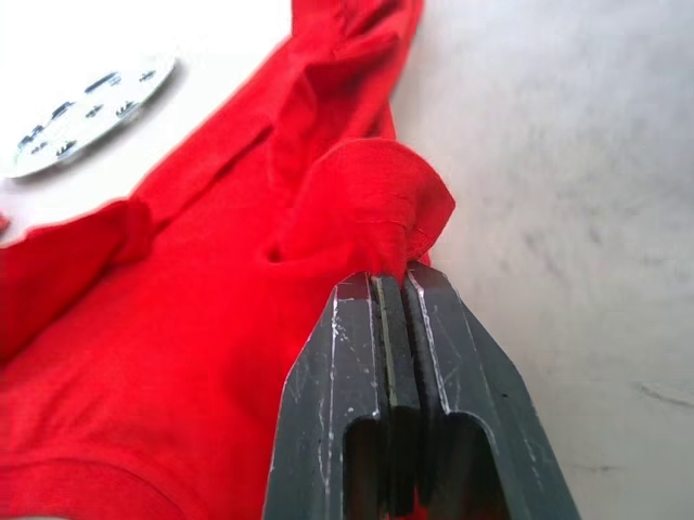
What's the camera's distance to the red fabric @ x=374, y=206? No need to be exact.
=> Its depth is about 9 cm.
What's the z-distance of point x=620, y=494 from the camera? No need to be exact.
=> Close to 9 cm.
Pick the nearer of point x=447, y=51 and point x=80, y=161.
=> I'd say point x=447, y=51.
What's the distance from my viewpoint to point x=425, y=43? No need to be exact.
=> 25 cm.
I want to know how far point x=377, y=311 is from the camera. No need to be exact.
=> Looks like 7 cm.
